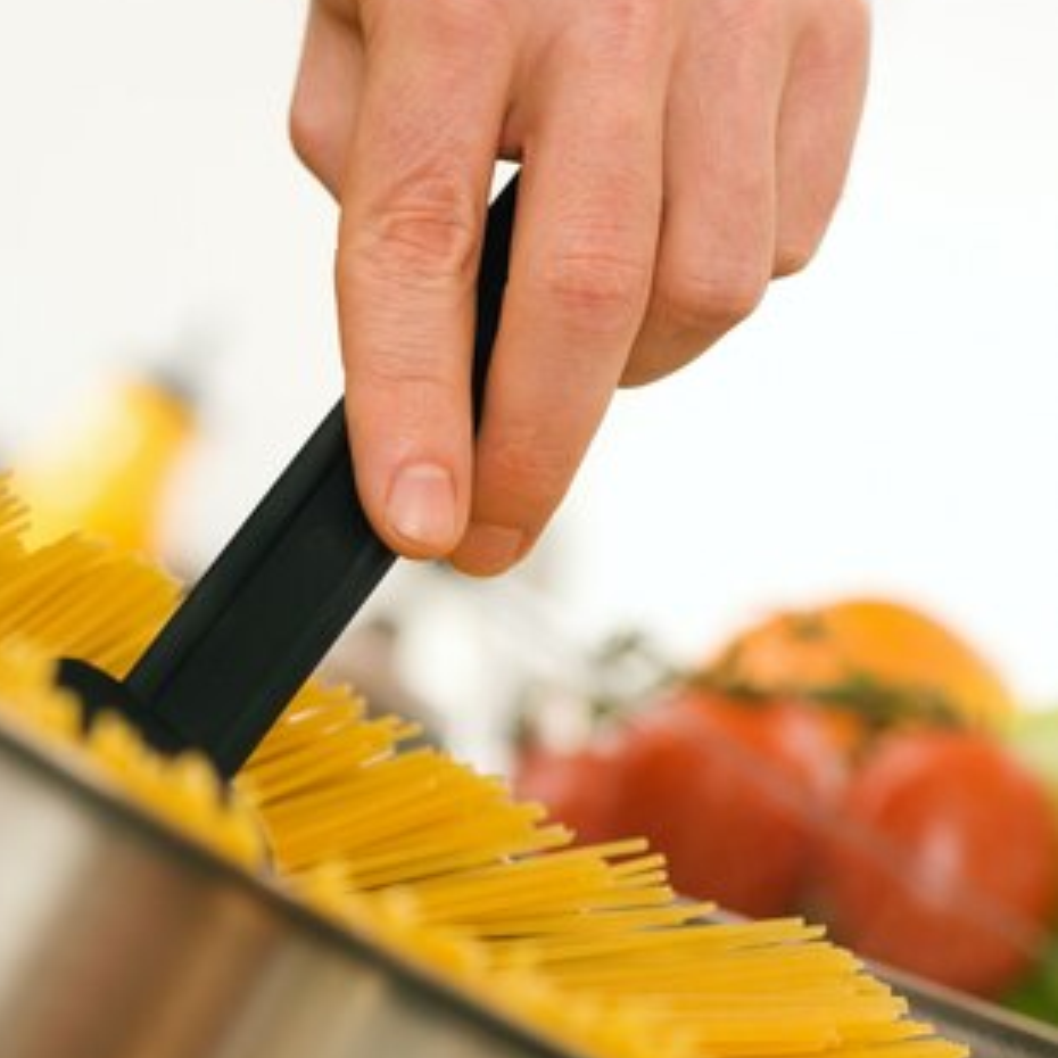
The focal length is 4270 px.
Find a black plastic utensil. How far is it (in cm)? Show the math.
Position in the image: (278, 588)
Opposite edges: (155, 745), (510, 186)
Apparent span = sqrt((510 - 155)^2 + (745 - 186)^2) = 662 px
Actual span ≈ 12.5 cm
Depth = focal length * actual span / apparent span = 4270 * 12.5 / 662 = 80.6 cm
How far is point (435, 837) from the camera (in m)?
0.856
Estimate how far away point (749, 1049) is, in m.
0.792
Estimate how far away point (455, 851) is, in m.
0.855
